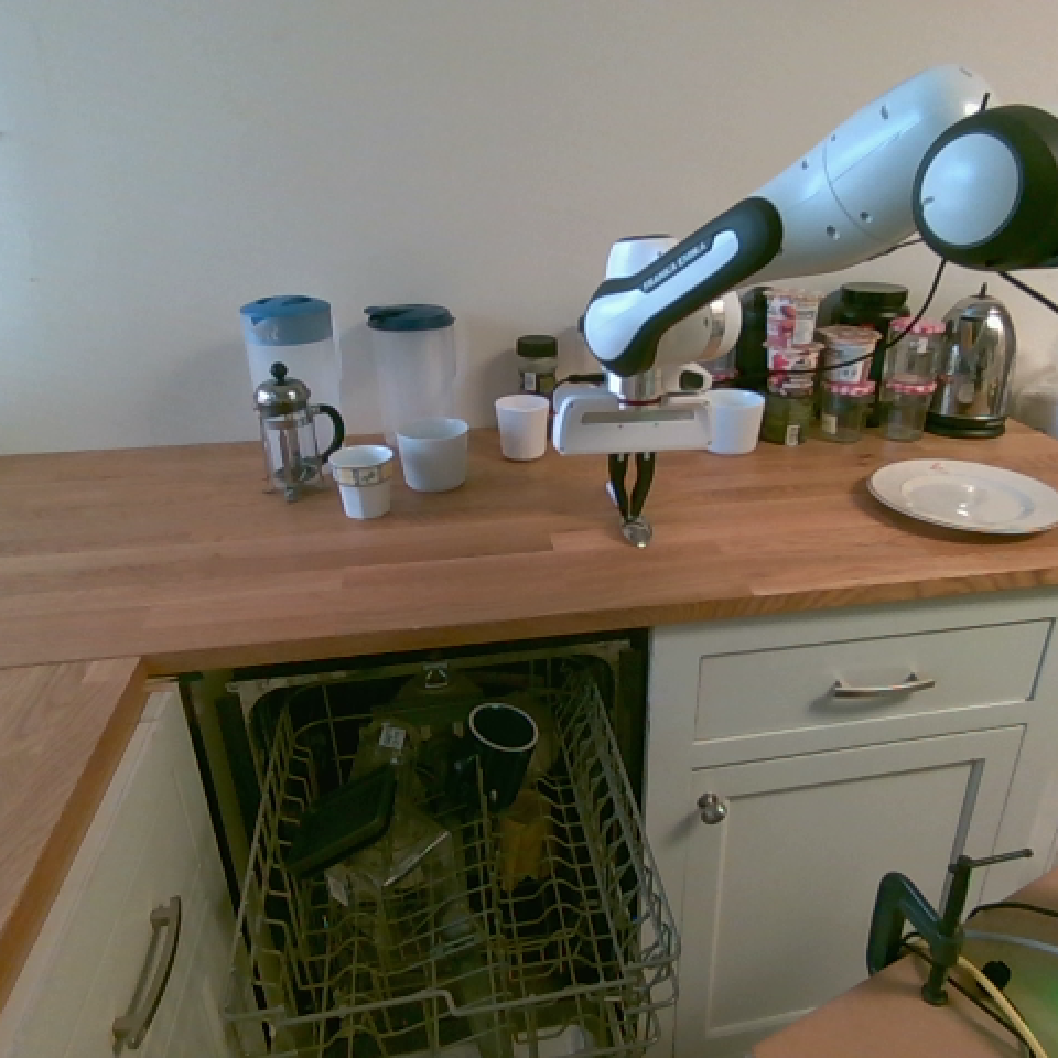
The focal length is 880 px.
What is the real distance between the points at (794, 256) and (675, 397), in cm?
31.1
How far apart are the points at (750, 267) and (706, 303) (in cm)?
6.0
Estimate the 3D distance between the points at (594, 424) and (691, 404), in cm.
12.0
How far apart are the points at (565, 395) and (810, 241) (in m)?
0.379
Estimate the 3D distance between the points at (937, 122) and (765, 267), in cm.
17.2
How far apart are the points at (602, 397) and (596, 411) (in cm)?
1.8
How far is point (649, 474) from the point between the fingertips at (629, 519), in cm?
6.8
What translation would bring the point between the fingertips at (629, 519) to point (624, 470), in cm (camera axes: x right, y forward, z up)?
-0.8, -4.1, 6.0
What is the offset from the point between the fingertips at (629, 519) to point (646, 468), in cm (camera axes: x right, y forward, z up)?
2.0, -3.7, 6.3
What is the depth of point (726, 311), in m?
0.926
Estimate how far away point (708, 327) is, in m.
0.917
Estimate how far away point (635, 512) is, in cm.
112.6
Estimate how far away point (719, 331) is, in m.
0.928
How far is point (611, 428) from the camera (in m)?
1.064
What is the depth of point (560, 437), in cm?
105.7
